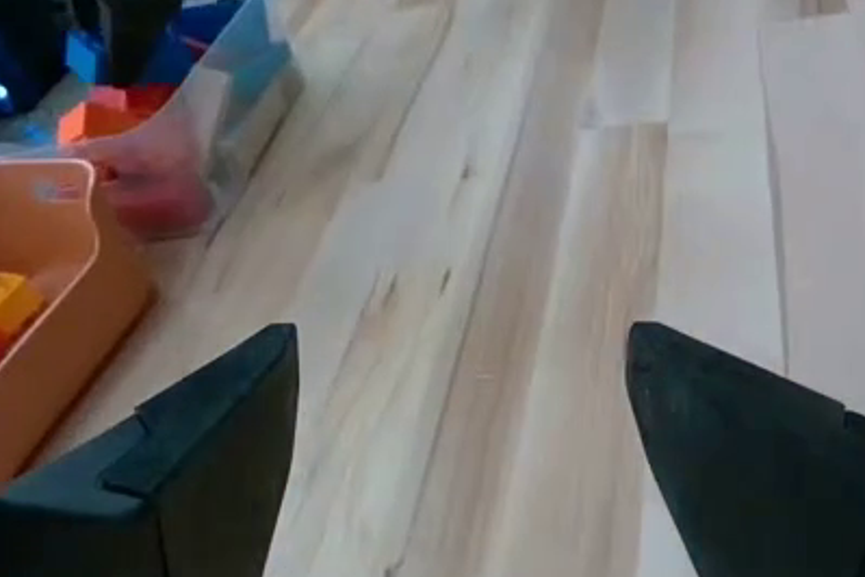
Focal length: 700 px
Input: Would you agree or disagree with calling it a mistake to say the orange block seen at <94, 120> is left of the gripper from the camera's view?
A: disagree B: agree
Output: A
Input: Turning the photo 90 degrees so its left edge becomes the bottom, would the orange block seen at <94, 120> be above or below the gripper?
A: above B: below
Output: B
